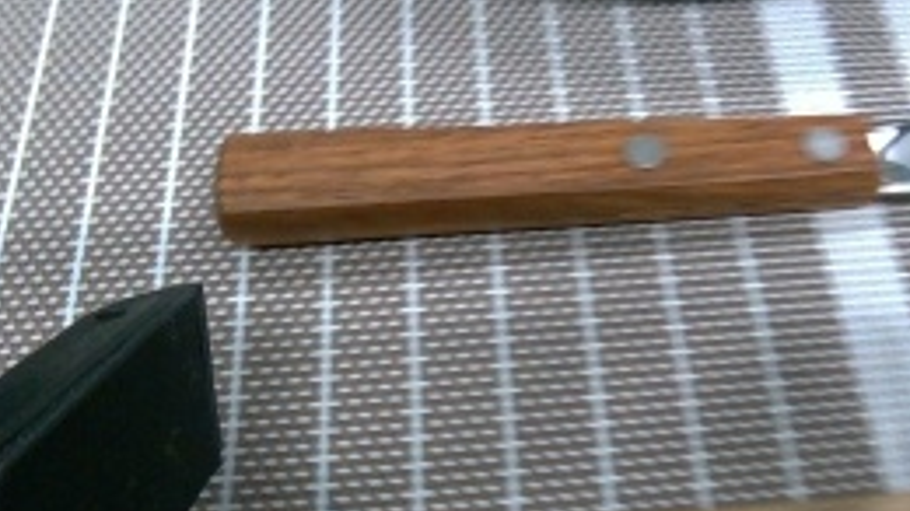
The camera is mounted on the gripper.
Distance of the wooden handle at pixel (316, 187) from the lens? Answer in a sentence.
Answer: In this image, the depth of the wooden handle at pixel (316, 187) is roughly 10.6 cm.
Please tell me how long the wooden handle at pixel (316, 187) is. Answer in a sentence.
Answer: The longest visible dimension of the wooden handle at pixel (316, 187) is 9.5 cm.
Judging by the image, how wide do you think the wooden handle at pixel (316, 187) is? Answer in a sentence.
Answer: For the wooden handle at pixel (316, 187), the width is 1.4 cm.
